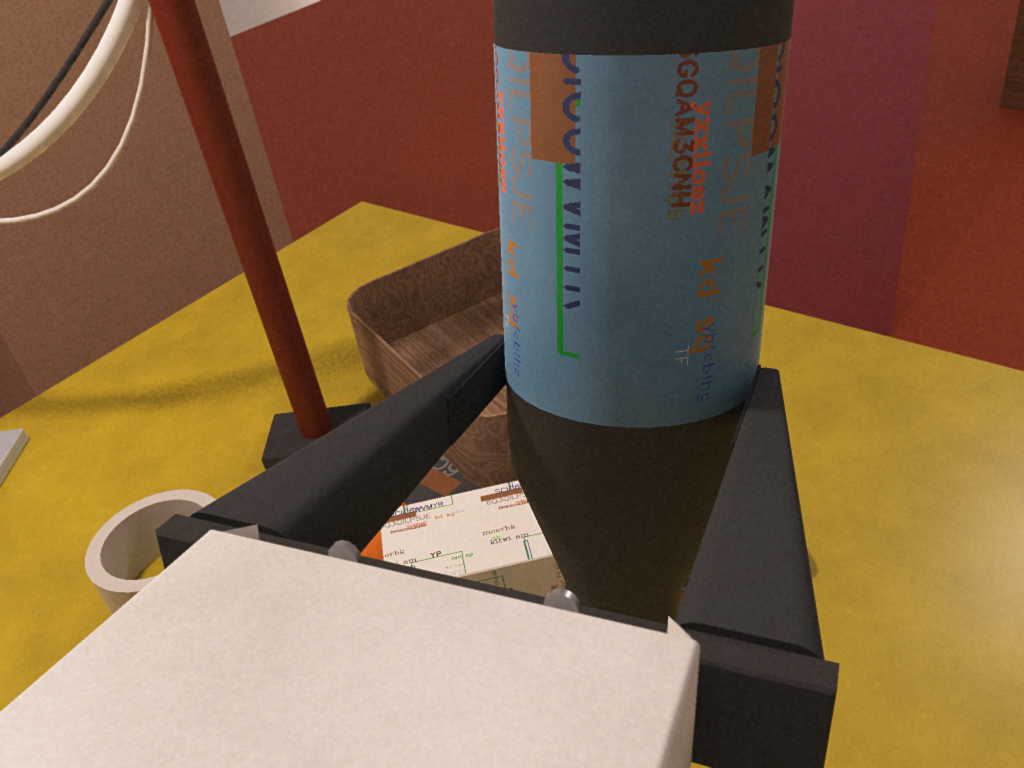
Can you tell how far the bottle seen at <633, 270> is from the camera?
Answer:
In camera coordinates, the bottle seen at <633, 270> has a depth of 17.9 centimetres.
closest to cam between pixel <396, 759> and pixel <117, 556>?
Answer:
Between pixel <396, 759> and pixel <117, 556>, the one closer to the camera is pixel <396, 759>.
Which sits in front relative to the camera, pixel <37, 217> or pixel <566, 430>?
Answer:
Looking at pixel <37, 217> and pixel <566, 430>, what sits nearer the lens is pixel <566, 430>.
